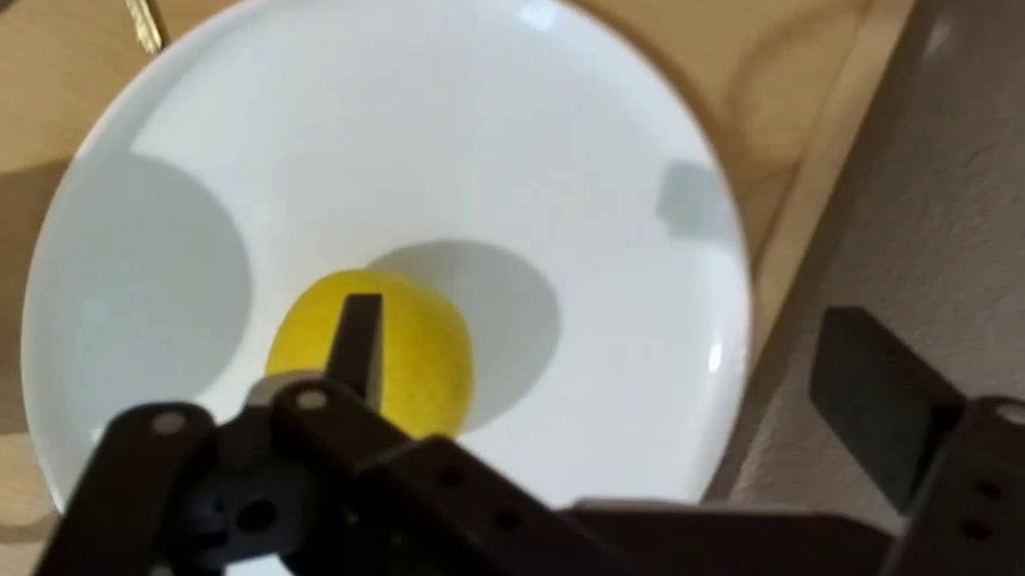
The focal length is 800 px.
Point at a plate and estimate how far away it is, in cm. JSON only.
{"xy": [417, 101], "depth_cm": 28.9}
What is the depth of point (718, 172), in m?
0.310
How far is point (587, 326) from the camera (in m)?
0.316
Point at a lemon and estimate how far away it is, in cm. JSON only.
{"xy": [427, 363], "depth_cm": 24.3}
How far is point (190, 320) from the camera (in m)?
0.283
